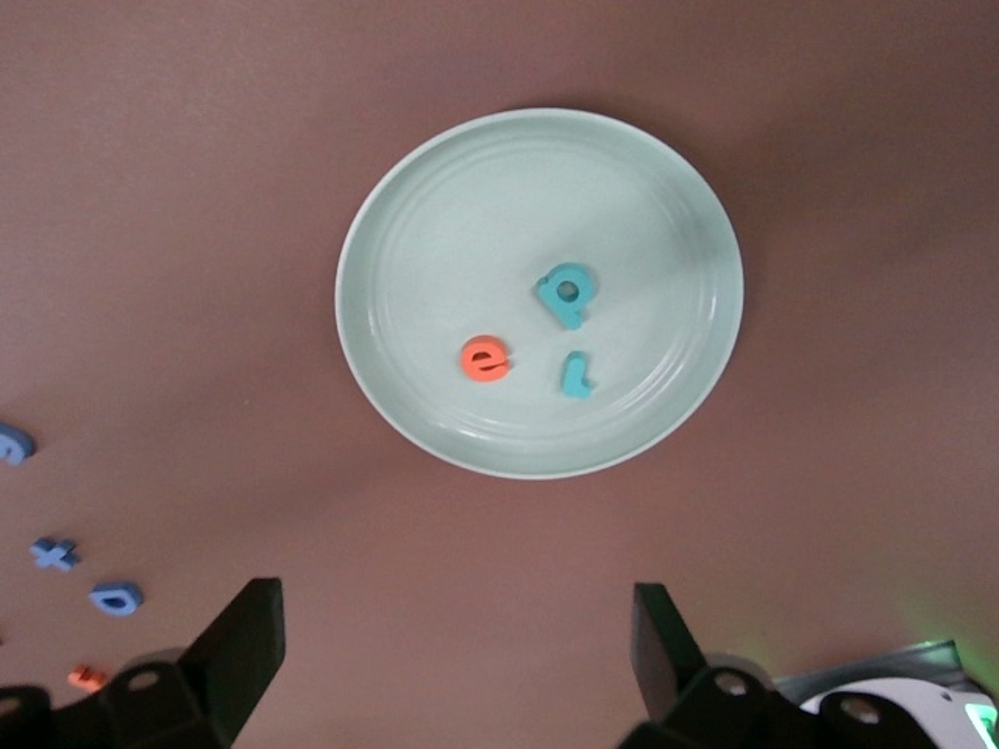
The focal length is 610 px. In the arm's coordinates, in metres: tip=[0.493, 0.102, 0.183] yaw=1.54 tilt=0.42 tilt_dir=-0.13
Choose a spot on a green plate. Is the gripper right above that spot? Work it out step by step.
Green plate: pixel (391, 202)
Where the gripper would land: (493, 316)
Error right in the picture ≈ -0.047 m
Error up in the picture ≈ 0.063 m
Picture right, in the arm's axes = (cos(yaw), sin(yaw)) = (cos(1.54), sin(1.54)) = (0.031, 1.000)
Picture up, in the arm's axes = (-sin(yaw), cos(yaw)) = (-1.000, 0.031)
Move = error right * picture right + error up * picture up = -0.047 * (0.031, 1.000) + 0.063 * (-1.000, 0.031) = (-0.064, -0.045) m
New position = tip + move = (0.493, 0.102) + (-0.064, -0.045) = (0.429, 0.057) m
Distance to move = sqrt((-0.064)^2 + (-0.045)^2) = 0.078 m
Lined up (within 0.02 m)? 0.078 >= 0.02, so no
